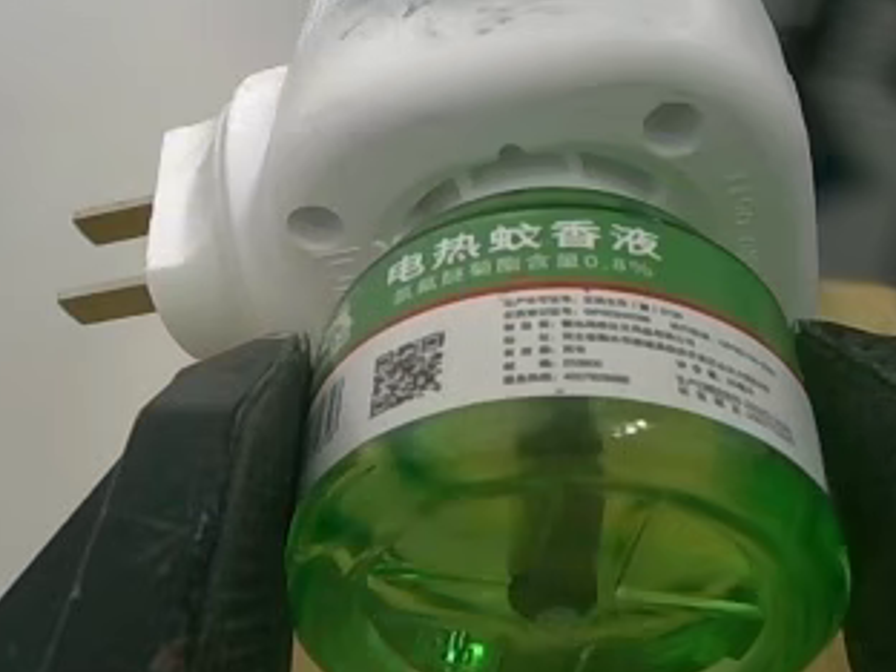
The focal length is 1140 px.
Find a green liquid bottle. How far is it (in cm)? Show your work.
Pixel: (564, 541)
Endpoints: (292, 534), (809, 410)
Apparent size = sqrt((809 - 292)^2 + (534 - 410)^2) = 532 px
Actual size ≈ 3.8 cm
Distance from the camera = focal length * actual size / apparent size = 1140 * 3.8 / 532 = 8.1 cm
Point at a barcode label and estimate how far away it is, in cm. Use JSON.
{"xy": [412, 371], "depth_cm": 7.9}
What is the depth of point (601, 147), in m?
0.10
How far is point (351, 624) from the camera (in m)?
0.08
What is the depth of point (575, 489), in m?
0.07
